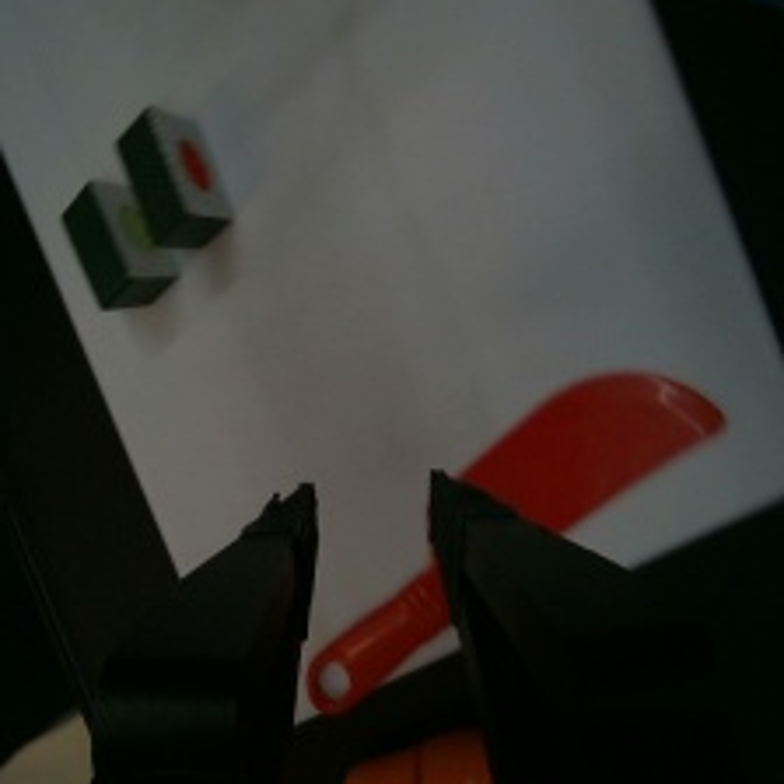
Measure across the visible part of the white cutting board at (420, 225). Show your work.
Actual size ~ 28.0 cm
Edge pixels: (88, 351), (691, 123)
Size in pixels = sqrt((691 - 88)**2 + (351 - 123)**2) = 645 px
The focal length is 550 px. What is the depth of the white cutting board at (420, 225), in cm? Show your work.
Distance = focal length * actual size / size in pixels = 550 * 28.0 / 645 = 23.9 cm
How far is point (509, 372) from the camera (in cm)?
23.5
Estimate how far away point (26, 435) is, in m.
0.301
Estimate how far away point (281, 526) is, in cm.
11.5
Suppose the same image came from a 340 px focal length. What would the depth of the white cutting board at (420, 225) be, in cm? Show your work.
Distance = focal length * actual size / size in pixels = 340 * 28.0 / 645 = 14.8 cm
